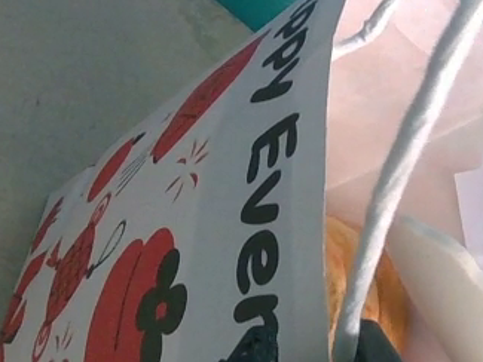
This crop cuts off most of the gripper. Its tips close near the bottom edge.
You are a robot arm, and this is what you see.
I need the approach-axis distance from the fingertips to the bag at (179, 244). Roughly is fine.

5 cm

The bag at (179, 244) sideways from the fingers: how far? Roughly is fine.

3 cm to the left

